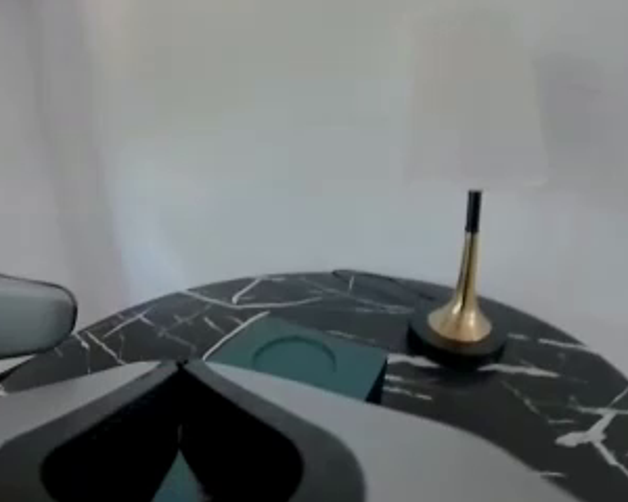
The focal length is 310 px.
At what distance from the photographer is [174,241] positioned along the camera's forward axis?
828 mm

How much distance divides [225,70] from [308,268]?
460 millimetres

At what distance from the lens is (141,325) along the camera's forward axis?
18.29 inches

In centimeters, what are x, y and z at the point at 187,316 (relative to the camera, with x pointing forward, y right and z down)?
(49.7, -20.3, 11.5)

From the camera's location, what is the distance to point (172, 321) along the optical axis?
1.577 ft

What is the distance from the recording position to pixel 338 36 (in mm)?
499

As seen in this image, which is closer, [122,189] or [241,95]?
[241,95]

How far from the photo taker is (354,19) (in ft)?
1.57

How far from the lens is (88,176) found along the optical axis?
92.7 centimetres

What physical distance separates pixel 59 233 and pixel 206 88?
1131 millimetres

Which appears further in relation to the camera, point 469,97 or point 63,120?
point 63,120

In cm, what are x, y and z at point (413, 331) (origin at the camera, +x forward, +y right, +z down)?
(43.6, 13.1, 10.4)

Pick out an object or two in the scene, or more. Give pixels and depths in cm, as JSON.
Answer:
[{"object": "container", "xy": [304, 356], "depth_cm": 31.6}]

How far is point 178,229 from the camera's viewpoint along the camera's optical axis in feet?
2.64

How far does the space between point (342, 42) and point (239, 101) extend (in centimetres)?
23.8

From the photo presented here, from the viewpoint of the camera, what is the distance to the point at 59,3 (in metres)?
0.68

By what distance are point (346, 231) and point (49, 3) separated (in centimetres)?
137.5

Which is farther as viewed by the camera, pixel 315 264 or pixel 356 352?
pixel 315 264
